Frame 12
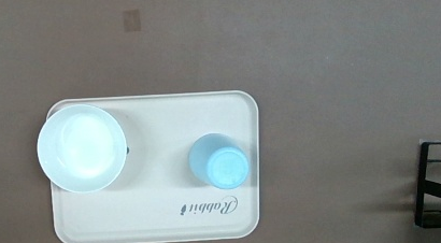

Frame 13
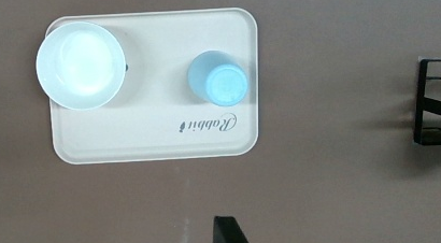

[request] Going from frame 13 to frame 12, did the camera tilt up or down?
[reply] up
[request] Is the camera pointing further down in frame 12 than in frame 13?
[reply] no
